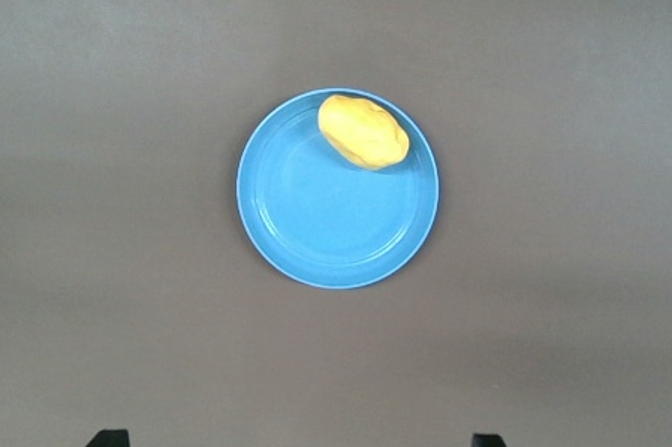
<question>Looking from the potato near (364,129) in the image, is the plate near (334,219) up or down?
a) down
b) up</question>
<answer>a)</answer>
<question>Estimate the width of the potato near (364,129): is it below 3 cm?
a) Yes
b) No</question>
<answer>b)</answer>
